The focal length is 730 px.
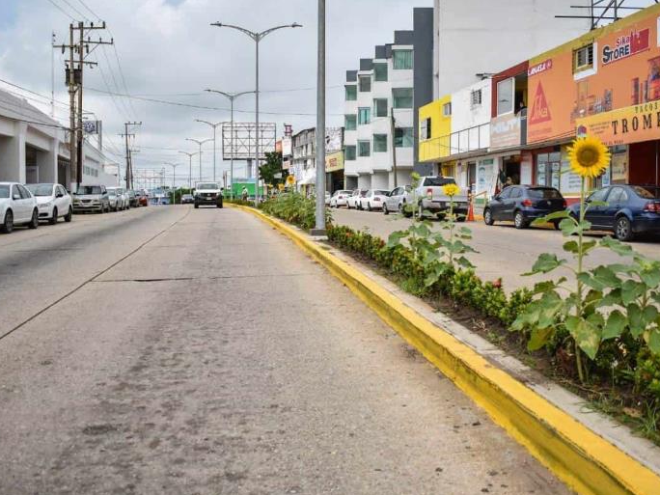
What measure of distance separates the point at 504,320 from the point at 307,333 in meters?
2.00

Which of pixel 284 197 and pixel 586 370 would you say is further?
pixel 284 197

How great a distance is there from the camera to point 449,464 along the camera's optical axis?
371 centimetres

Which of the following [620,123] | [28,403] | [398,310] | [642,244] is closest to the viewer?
[28,403]

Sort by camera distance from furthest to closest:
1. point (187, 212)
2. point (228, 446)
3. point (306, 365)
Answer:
1. point (187, 212)
2. point (306, 365)
3. point (228, 446)

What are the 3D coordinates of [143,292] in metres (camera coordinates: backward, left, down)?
(-9.49, 2.43, 0.59)

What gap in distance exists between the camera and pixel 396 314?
708cm

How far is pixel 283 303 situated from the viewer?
8679mm

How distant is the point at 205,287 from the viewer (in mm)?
9966

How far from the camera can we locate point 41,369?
18.3ft

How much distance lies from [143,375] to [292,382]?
1.13 m

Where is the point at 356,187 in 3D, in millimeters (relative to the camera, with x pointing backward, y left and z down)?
(-76066, -2769, -6243)

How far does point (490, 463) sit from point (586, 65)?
86.8 feet

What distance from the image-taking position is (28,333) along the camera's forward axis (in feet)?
22.8

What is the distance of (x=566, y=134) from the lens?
28466 mm

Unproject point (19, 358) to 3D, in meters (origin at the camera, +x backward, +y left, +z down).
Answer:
(-5.95, 2.53, 0.91)

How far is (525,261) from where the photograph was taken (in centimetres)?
1325

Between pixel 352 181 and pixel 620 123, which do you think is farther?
pixel 352 181

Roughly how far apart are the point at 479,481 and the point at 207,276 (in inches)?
317

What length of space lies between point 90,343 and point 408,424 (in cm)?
341

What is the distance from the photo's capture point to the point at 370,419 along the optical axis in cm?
442

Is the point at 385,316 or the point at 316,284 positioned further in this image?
the point at 316,284

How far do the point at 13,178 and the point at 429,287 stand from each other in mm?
39825
